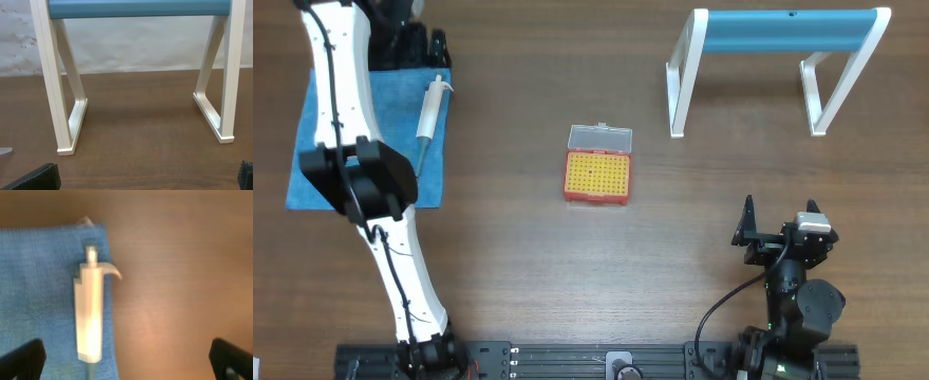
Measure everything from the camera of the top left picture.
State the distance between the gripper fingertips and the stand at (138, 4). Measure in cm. About 24.7 centimetres from the stand at (138, 4).
